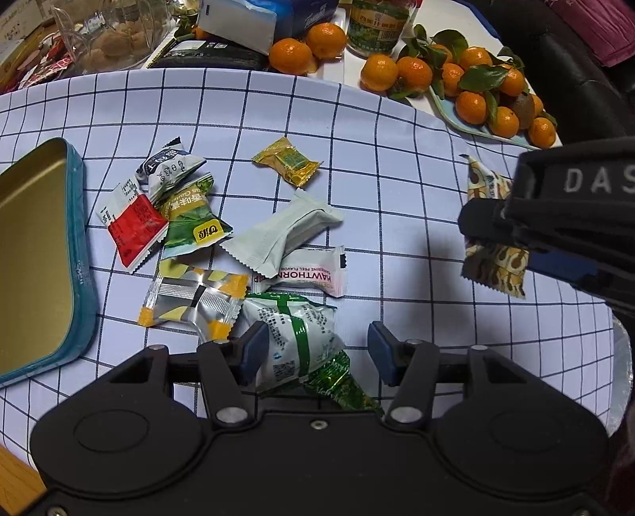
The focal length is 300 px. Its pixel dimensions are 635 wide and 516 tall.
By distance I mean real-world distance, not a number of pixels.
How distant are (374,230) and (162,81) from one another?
0.770ft

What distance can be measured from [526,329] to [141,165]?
1.165 feet

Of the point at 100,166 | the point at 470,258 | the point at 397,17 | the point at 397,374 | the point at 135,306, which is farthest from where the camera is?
the point at 397,17

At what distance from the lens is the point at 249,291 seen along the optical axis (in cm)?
18.9

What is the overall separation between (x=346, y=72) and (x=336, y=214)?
195mm

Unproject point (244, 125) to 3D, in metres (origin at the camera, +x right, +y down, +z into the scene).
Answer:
(-0.068, -0.118, 0.238)

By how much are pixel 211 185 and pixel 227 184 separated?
0.019 meters

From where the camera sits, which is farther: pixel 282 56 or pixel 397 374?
pixel 282 56

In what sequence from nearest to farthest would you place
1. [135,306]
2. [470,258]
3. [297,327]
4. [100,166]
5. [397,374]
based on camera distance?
1. [397,374]
2. [470,258]
3. [297,327]
4. [135,306]
5. [100,166]

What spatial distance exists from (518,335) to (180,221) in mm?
283

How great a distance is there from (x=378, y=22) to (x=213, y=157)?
23.7 cm

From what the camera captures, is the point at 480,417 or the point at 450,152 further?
the point at 450,152

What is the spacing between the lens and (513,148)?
0.927 ft

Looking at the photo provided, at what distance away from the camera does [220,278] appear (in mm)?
178

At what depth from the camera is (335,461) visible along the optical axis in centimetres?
4.7

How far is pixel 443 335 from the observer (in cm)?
20.4

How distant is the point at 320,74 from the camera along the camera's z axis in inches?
10.31

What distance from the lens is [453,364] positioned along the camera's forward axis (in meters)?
0.089

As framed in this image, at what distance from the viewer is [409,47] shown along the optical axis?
0.854 ft

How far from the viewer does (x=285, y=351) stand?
15.4cm

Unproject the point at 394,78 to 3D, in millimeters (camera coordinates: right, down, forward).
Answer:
(76, -186, 259)

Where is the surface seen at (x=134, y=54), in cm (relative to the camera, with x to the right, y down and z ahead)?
(-22.6, -24.6, 24.0)

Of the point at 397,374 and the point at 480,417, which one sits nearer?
the point at 480,417
